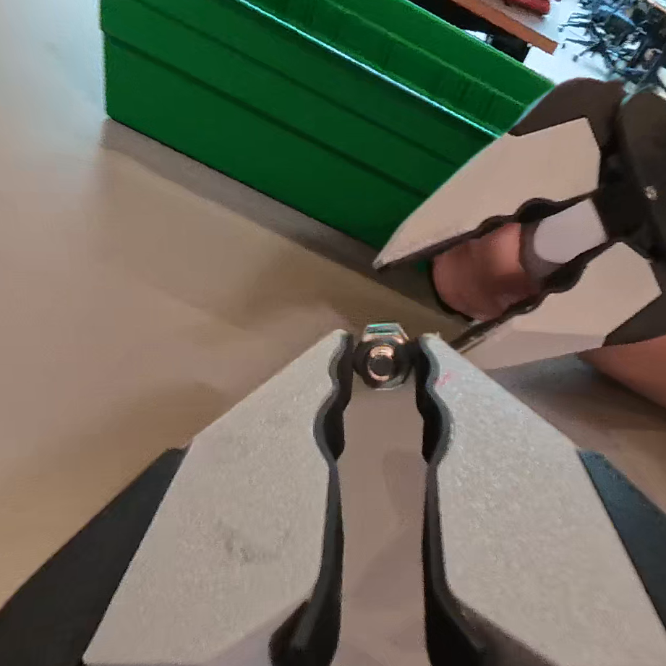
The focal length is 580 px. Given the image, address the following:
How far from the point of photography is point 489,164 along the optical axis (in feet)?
0.584

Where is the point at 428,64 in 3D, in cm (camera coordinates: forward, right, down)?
(50.6, 8.5, -22.0)

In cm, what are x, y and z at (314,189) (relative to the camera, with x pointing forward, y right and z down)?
(38.6, -0.8, -8.8)

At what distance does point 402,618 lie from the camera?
0.678ft

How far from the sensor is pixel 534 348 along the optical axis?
174 millimetres

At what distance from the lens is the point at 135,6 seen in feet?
1.148

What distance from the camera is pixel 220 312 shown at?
301 millimetres

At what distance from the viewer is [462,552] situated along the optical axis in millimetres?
73

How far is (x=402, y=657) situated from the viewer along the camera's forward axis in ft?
0.641

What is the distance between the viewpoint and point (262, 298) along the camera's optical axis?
12.59 inches

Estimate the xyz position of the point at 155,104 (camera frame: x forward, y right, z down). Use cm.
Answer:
(38.5, -10.4, -13.6)

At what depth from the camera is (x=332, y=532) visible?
7.8 cm
